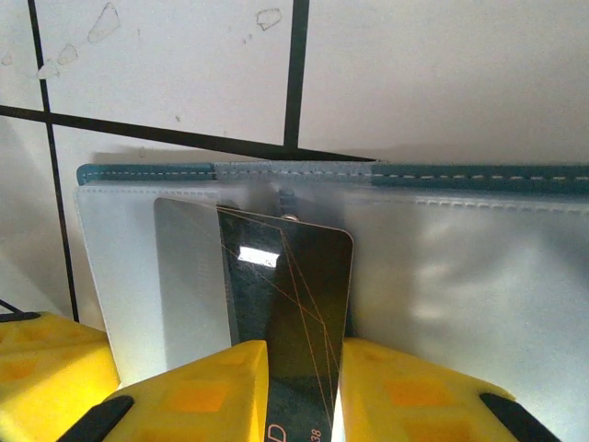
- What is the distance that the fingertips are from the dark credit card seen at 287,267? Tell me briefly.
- Right now, the dark credit card seen at 287,267 is 1.0 in from the gripper tips.
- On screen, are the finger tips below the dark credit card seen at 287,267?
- Yes.
